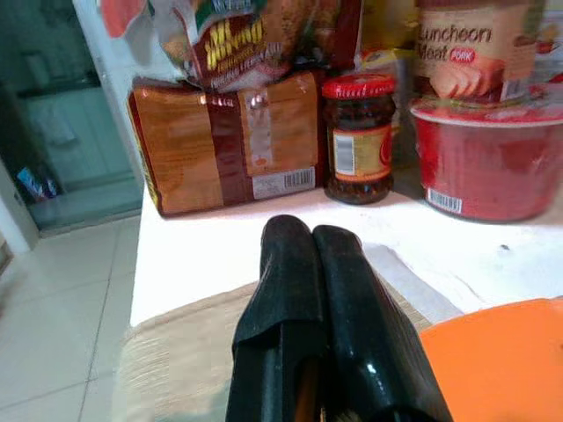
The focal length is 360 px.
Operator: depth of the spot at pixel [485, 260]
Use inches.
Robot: Roughly 9.7 in.
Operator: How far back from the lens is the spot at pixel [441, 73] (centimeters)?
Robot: About 29.2 cm.
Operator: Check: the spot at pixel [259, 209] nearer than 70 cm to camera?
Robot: yes
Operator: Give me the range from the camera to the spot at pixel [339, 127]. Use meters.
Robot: Depth: 0.307 m.
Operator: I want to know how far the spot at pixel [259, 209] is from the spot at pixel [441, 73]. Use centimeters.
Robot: I get 20.0 cm.
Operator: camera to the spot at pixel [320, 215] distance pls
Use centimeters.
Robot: Roughly 32.7 cm from the viewpoint.
